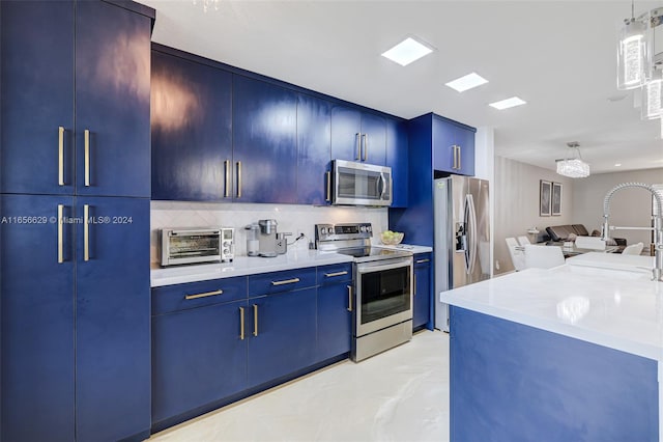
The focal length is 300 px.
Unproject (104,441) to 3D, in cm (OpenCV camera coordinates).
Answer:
(-116, 112, 153)

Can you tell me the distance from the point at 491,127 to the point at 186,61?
350cm

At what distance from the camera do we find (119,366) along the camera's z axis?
61.0 inches

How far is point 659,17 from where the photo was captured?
1244 mm

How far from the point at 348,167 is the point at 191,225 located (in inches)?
59.0

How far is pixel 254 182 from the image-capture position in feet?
7.82

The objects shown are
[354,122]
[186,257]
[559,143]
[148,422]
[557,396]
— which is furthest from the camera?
[559,143]

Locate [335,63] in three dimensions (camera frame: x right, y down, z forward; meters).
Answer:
(0.03, -1.17, 2.22)

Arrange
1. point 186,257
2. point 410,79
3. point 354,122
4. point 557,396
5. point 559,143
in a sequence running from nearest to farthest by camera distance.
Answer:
1. point 557,396
2. point 186,257
3. point 410,79
4. point 354,122
5. point 559,143

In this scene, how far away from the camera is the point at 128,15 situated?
5.20 feet

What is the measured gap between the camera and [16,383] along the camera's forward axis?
4.33 feet

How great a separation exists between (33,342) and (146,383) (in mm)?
549

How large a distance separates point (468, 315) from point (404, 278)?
1.68m

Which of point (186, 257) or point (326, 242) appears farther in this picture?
point (326, 242)

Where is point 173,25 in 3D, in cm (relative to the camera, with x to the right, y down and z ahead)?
(-94, -116, 178)

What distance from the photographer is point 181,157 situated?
2.05 m

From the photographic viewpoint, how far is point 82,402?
1.46 meters

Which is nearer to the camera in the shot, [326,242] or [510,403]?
[510,403]

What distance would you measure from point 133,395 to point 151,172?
1.29 meters

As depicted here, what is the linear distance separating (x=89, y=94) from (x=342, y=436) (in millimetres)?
2245

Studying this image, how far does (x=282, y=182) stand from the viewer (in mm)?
2539

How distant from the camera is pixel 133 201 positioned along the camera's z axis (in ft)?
5.24

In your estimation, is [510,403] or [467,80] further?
[467,80]
